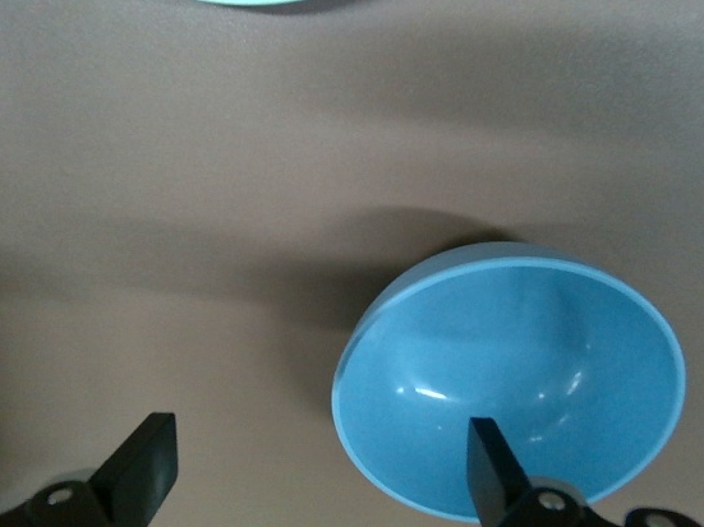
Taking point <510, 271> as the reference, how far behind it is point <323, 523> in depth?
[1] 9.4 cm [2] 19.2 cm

[1] 9.4 cm

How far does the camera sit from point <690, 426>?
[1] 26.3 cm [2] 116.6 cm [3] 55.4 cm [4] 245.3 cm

[1] 26.3 cm

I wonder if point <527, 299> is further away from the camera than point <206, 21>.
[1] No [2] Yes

[2] Yes

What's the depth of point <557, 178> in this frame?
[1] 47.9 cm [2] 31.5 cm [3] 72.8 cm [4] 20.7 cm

[4] 20.7 cm

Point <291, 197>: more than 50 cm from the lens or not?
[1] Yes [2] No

[2] No

